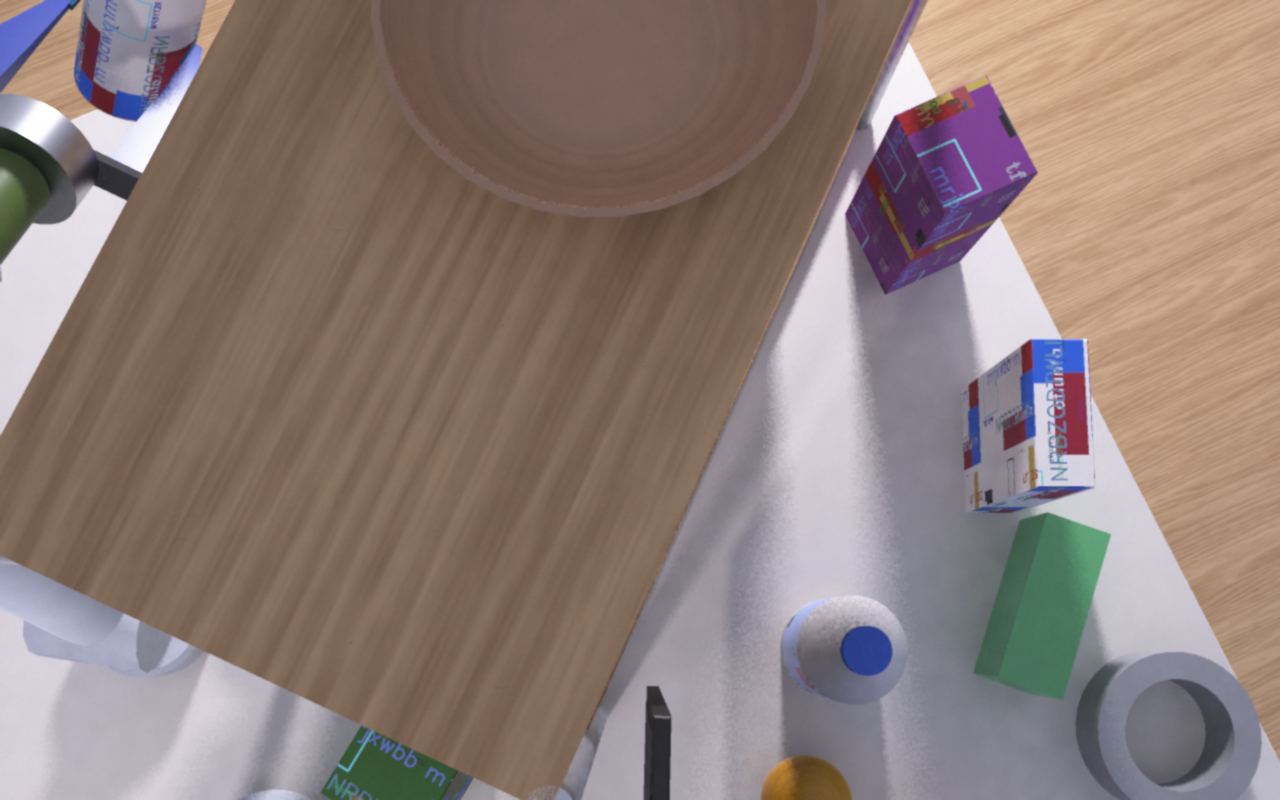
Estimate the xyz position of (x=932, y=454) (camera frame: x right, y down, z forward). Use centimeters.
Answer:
(22.1, 4.1, 100.5)

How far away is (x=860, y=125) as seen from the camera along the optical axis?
3.409ft

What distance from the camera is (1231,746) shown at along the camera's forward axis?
3.038 ft

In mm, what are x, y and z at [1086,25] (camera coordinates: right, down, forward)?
(690, -578, 2057)

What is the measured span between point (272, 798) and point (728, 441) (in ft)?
1.36

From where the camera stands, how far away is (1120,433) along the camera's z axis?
1.95 meters

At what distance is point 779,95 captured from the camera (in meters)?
0.45

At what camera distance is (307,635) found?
0.45 meters

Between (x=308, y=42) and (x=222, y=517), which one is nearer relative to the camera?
(x=222, y=517)

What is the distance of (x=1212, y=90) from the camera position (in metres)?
2.04

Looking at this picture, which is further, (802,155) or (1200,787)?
(1200,787)

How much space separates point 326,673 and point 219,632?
1.53 inches

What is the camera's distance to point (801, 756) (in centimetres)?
93.3

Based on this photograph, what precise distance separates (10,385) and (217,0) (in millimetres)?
1223

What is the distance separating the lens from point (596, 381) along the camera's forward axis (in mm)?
462

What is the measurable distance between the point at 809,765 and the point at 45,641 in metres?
0.51
